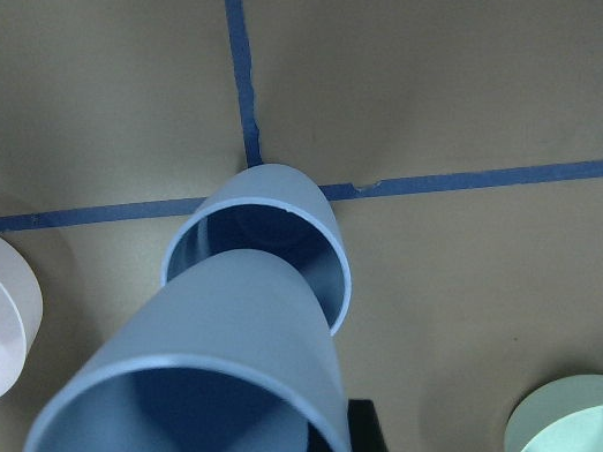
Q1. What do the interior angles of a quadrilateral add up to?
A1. 360 degrees

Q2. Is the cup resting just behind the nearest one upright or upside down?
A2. Upright

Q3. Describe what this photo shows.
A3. Several plain cups in blue, white and pale green are seen from above on a beige surface marked with strips of blue tape. A blue cup is very close to the camera, partly covering another blue cup behind it. A bit of the dark gripper shows at the bottom edge.

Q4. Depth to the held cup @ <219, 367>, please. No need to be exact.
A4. Maybe 12 cm.

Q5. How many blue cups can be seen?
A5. Two

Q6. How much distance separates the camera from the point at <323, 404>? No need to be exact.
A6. Approximately 12 cm.

